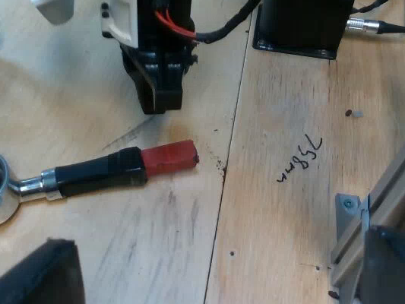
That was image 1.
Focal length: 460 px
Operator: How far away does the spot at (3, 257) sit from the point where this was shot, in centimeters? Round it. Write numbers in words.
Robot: Thirty-six centimetres.
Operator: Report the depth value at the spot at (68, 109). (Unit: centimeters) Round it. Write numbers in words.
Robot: Forty-six centimetres.
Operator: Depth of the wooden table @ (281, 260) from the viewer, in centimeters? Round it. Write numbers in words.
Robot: Thirty-seven centimetres.
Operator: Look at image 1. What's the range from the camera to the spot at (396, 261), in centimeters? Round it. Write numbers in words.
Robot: Ten centimetres.
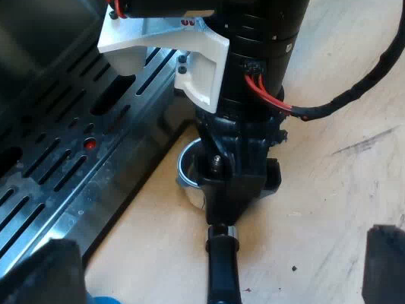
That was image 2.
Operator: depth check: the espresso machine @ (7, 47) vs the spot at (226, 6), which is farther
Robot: The espresso machine @ (7, 47).
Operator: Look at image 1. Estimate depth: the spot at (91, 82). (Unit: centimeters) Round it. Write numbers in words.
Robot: Forty-eight centimetres.
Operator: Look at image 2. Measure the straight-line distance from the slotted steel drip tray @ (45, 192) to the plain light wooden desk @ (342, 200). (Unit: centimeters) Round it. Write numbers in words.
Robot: Twenty-three centimetres.
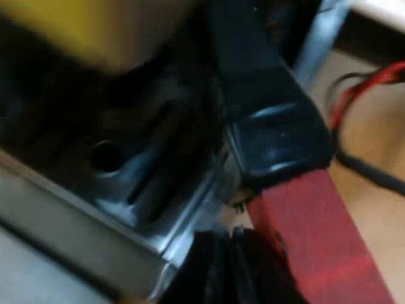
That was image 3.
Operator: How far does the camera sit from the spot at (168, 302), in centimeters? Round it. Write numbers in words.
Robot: Eight centimetres.
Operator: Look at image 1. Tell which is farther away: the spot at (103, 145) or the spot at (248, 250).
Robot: The spot at (103, 145).
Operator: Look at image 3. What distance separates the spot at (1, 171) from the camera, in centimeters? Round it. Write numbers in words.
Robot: Twenty-four centimetres.
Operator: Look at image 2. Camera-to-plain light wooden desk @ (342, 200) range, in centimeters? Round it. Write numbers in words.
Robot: Thirty-eight centimetres.
